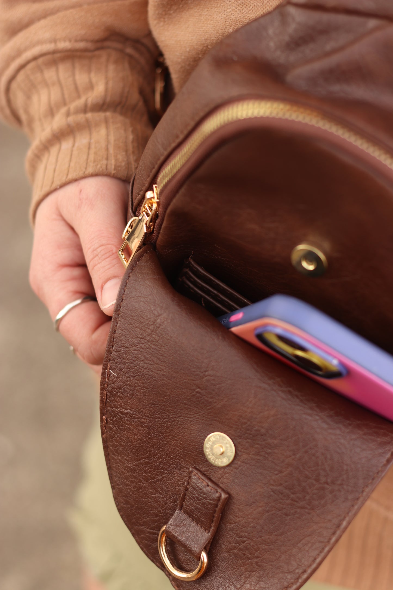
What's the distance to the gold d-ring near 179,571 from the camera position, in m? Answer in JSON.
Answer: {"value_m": 0.270}
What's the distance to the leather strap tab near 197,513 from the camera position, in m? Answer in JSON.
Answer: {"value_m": 0.264}
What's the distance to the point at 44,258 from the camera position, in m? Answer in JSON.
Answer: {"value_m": 0.353}
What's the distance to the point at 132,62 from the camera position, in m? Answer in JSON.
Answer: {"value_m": 0.380}
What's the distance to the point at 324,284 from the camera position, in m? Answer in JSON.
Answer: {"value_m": 0.250}
